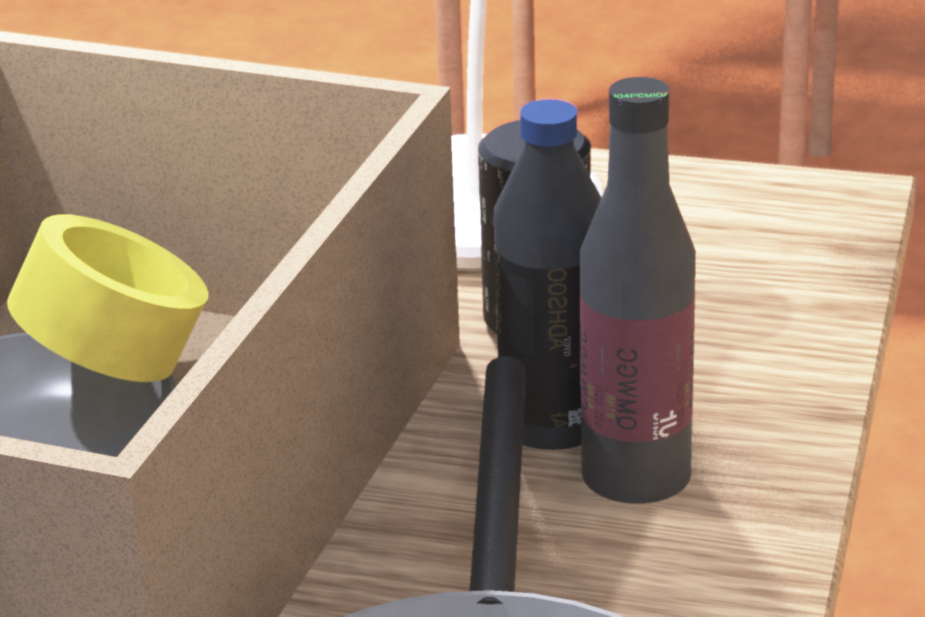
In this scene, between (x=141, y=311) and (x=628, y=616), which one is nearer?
(x=628, y=616)

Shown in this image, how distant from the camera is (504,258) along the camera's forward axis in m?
1.258

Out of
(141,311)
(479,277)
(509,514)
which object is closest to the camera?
(509,514)

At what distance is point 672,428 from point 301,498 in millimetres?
202

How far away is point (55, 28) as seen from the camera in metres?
3.373

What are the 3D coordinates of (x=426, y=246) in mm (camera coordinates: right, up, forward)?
(-20, 35, 1318)

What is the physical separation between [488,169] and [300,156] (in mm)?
110

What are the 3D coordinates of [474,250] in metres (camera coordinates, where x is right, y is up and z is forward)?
(0.008, 0.037, 1.470)

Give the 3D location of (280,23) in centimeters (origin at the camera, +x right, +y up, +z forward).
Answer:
(-26.1, 40.9, 336.2)

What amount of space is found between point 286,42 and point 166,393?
80.24 inches

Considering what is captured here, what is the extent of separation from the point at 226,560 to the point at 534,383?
244mm

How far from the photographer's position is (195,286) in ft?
4.334

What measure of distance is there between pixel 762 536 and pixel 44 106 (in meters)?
0.505

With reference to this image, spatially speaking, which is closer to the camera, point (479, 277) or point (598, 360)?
point (598, 360)

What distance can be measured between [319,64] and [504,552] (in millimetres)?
2155

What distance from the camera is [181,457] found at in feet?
3.421

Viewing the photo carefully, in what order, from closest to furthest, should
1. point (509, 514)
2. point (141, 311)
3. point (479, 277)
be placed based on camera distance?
point (509, 514), point (141, 311), point (479, 277)

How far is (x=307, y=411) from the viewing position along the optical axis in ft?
3.876

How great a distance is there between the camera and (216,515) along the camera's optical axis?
109.0cm

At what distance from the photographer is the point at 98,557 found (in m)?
1.025

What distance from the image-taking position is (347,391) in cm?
123.2

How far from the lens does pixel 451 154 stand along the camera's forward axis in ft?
4.384
